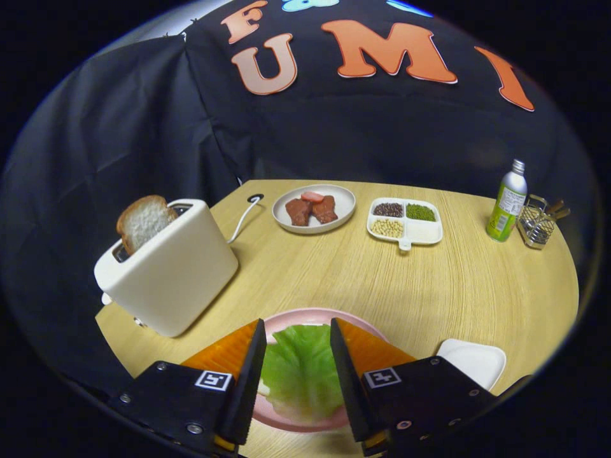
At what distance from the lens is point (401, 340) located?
0.711 feet

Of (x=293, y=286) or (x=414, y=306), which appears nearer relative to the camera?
(x=414, y=306)

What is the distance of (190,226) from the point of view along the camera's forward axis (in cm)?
25.7

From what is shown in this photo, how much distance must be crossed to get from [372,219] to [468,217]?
0.818 feet

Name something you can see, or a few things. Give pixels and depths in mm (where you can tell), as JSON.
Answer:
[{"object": "wooden table", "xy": [393, 280], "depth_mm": 303}, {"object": "cream toaster", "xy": [170, 270], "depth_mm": 233}, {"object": "green lettuce leaf", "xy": [301, 373], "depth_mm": 190}, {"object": "pink plate", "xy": [298, 315], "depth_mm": 260}, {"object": "wire rack", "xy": [540, 222]}, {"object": "white tray", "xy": [477, 359]}]

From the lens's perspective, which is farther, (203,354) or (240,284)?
(240,284)

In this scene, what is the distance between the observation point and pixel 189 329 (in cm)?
27.5

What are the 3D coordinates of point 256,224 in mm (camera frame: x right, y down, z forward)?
(-125, -15, 519)

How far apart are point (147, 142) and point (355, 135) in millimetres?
874

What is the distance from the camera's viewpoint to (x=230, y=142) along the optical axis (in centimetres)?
93.1

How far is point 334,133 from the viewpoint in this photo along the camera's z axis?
65.9 centimetres

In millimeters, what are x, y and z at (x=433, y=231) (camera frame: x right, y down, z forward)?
(253, 2, 360)

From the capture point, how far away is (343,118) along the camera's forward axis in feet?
1.971

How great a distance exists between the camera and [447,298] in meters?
0.247

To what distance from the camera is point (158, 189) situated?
2.569 feet

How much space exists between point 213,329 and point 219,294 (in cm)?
7.9

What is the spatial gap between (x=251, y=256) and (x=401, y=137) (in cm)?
58.3

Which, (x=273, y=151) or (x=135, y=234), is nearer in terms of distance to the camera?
(x=135, y=234)
